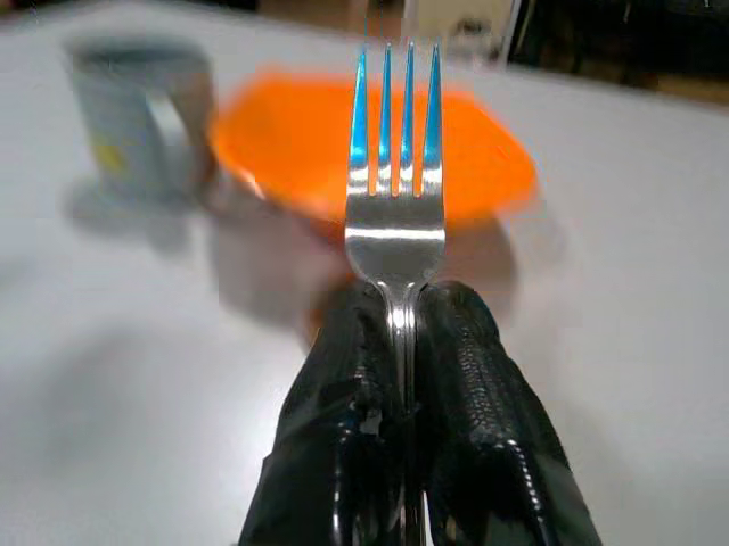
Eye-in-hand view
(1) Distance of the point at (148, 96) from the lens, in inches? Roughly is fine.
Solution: 9
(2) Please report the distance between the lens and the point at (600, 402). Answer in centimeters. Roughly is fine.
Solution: 22
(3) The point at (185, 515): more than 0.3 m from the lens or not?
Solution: No
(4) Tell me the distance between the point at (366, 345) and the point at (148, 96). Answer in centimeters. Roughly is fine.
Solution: 22
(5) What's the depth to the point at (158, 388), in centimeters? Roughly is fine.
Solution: 19
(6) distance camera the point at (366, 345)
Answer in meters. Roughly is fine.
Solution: 0.07
